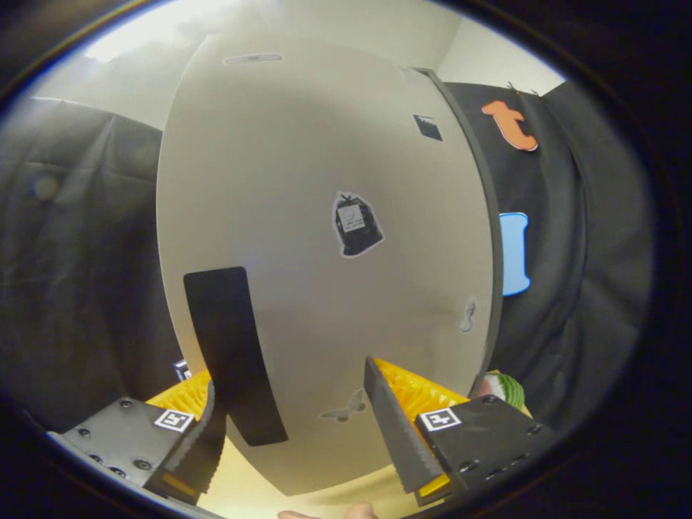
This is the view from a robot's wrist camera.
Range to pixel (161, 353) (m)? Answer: 0.507 metres.
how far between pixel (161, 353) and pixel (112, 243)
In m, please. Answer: 0.420 metres.
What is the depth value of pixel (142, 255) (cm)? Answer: 52.7 centimetres.
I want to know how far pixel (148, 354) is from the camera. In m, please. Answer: 0.470 metres.
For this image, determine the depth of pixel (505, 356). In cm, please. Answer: 66.3 centimetres.
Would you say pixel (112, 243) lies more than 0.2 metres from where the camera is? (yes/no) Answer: Yes.
